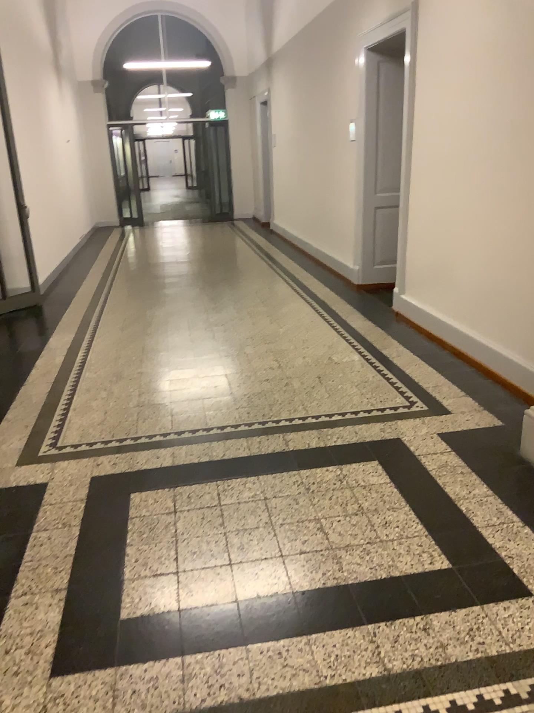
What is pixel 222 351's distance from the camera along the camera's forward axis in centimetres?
458

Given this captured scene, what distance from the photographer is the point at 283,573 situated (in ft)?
7.19

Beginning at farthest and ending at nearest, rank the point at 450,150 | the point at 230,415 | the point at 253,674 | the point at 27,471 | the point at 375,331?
the point at 375,331
the point at 450,150
the point at 230,415
the point at 27,471
the point at 253,674

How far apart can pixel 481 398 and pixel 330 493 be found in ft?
4.50

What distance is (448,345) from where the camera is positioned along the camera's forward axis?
14.7 feet

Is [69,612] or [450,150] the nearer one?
[69,612]

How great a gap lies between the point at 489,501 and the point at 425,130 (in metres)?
3.05

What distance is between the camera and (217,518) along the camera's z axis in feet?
8.32

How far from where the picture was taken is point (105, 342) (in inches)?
192

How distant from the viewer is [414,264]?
4.88 meters

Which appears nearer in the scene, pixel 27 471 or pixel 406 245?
pixel 27 471

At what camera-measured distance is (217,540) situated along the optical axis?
239cm

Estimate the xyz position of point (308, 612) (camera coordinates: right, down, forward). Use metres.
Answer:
(0.14, 0.89, 2.00)

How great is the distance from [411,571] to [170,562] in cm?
91

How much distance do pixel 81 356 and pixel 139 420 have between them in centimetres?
135

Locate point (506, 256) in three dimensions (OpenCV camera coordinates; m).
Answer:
(1.47, -0.57, 3.63)

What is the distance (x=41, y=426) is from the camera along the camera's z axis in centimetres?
348

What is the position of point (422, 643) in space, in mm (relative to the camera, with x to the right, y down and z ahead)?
(492, 923, 1855)

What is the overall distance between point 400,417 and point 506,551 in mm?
1217

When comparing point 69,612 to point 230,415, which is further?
point 230,415

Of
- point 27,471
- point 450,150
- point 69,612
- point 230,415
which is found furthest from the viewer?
point 450,150

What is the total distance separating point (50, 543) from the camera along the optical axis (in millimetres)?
2404

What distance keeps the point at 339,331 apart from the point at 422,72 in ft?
6.80
